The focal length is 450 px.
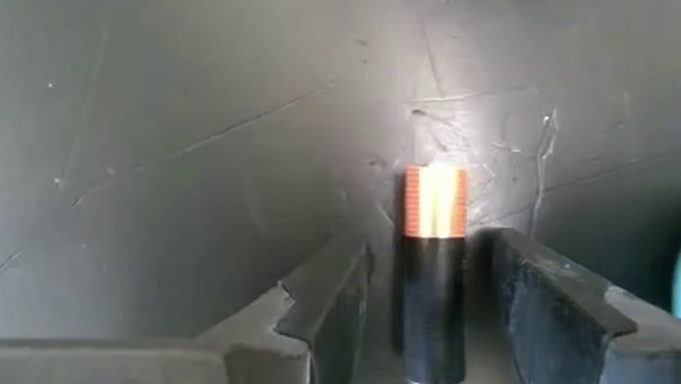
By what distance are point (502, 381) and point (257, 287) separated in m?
0.060

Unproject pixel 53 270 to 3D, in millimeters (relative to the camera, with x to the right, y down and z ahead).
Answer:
(-59, 16, 99)

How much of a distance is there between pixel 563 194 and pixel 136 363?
0.095m

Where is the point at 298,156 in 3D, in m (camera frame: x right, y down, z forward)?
(-0.009, -0.008, 0.100)

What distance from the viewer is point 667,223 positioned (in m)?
0.102

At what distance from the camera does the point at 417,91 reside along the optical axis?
0.329 ft

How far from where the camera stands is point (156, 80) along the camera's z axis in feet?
0.324

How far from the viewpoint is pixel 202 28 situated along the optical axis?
9.9 cm

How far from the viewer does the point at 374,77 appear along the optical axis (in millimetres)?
100

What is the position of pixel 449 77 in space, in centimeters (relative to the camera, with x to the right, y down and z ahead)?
(2.5, -2.6, 10.1)

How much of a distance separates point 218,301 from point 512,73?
84mm

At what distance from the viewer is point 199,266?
100 mm

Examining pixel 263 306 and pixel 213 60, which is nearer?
pixel 263 306

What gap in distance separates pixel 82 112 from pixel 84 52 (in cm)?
1.3

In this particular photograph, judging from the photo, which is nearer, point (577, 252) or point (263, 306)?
point (263, 306)

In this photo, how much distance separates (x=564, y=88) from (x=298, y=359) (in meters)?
0.085

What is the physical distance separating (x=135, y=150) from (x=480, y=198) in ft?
0.250

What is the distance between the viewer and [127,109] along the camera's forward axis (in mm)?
99

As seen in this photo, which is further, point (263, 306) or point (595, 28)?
point (595, 28)

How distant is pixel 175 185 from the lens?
3.91 inches

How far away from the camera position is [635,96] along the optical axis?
10.1cm
